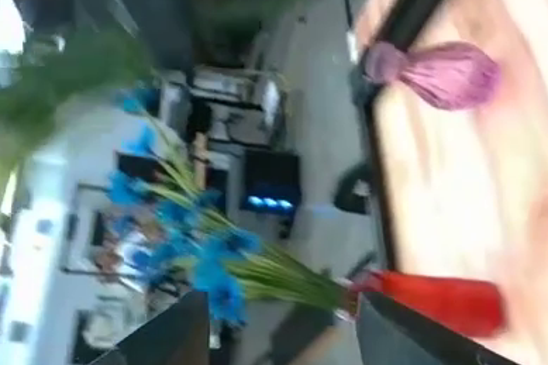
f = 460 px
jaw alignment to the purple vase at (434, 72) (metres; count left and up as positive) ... [-0.161, +0.053]
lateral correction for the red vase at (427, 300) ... right
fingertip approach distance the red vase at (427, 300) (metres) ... 0.233
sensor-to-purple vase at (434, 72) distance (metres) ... 0.405
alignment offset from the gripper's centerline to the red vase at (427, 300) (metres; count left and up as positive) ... [-0.140, -0.122]
